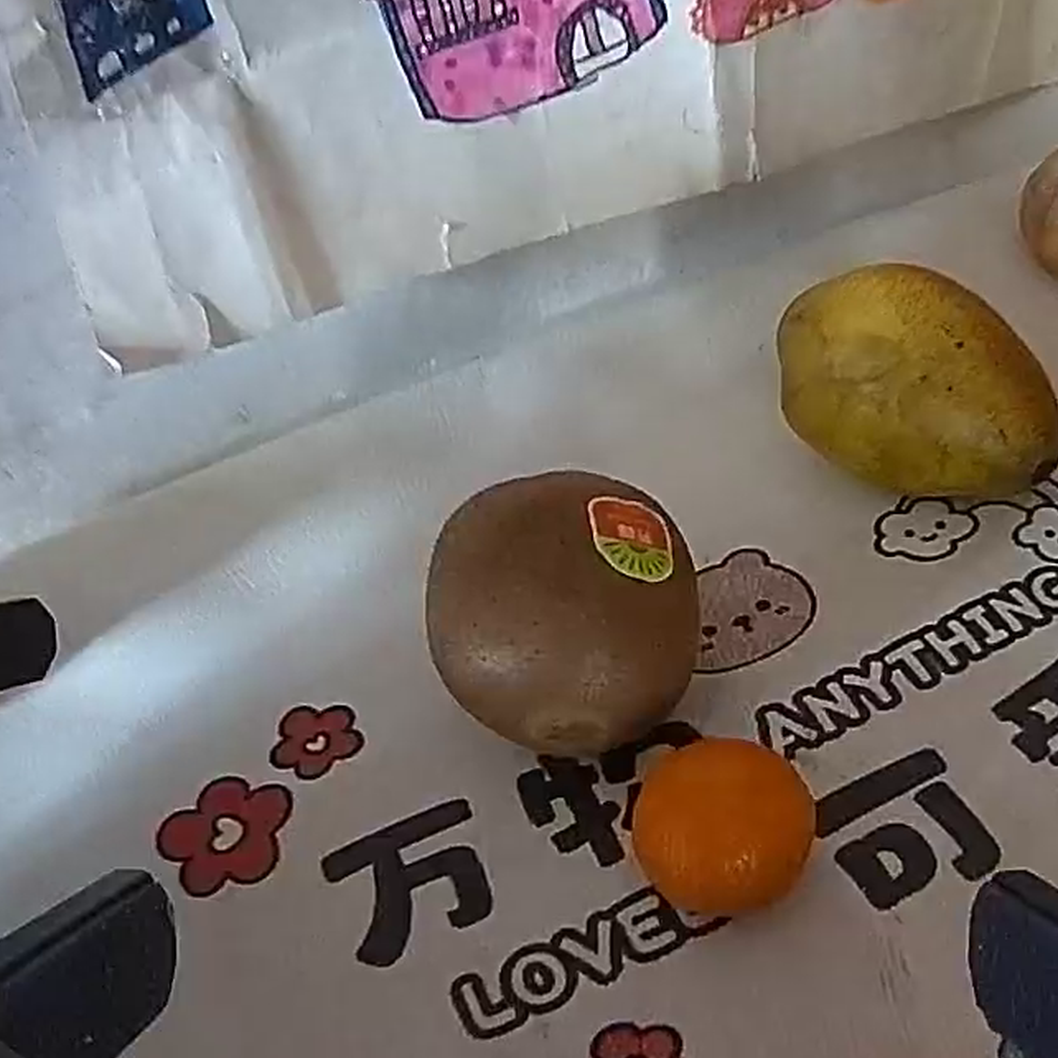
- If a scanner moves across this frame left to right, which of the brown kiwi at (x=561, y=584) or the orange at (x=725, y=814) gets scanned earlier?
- The brown kiwi.
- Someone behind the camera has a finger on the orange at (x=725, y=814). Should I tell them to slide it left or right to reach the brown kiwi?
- Left.
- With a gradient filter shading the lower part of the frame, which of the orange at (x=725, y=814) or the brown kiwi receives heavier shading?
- The orange.
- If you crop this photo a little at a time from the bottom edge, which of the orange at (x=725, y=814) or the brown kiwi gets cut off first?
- The orange.
